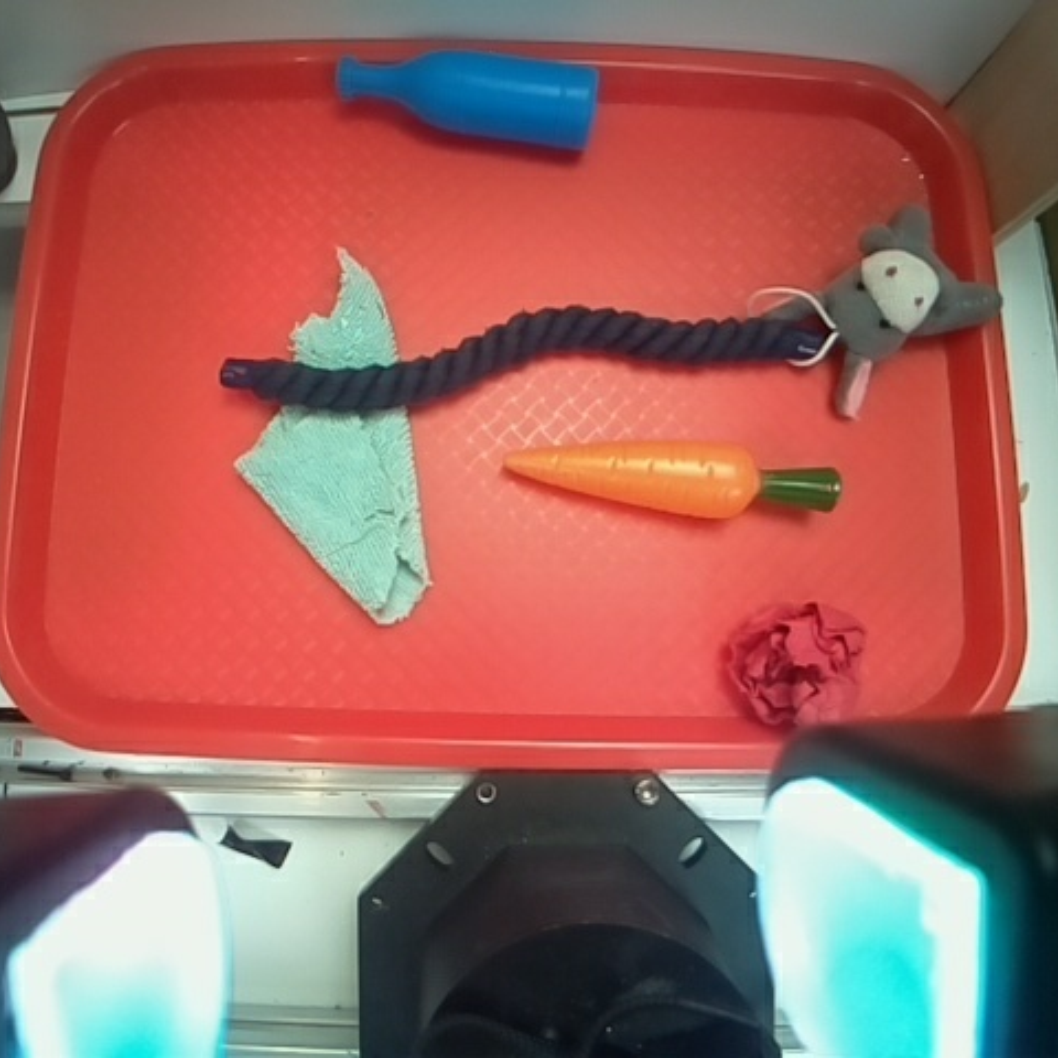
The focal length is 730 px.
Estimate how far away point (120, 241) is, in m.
0.299
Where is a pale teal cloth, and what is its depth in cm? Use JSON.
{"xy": [349, 472], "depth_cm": 28.7}
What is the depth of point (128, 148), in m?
0.303
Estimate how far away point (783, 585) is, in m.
0.293
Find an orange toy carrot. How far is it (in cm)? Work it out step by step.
Position in the image: (657, 477)
Endpoints: (503, 465), (841, 492)
Size in the image = sqrt((841 - 503)^2 + (492 - 465)^2) = 339 px
True size ≈ 13.1 cm
Depth = focal length * true size / size in the image = 730 * 13.1 / 339 = 28.2 cm
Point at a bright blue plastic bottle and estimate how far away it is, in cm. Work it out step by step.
Position in the image: (472, 100)
Endpoints: (335, 76), (595, 111)
Size in the image = sqrt((595 - 335)^2 + (111 - 76)^2) = 262 px
True size ≈ 10.9 cm
Depth = focal length * true size / size in the image = 730 * 10.9 / 262 = 30.4 cm
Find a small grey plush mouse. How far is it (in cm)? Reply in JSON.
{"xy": [900, 294], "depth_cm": 26.8}
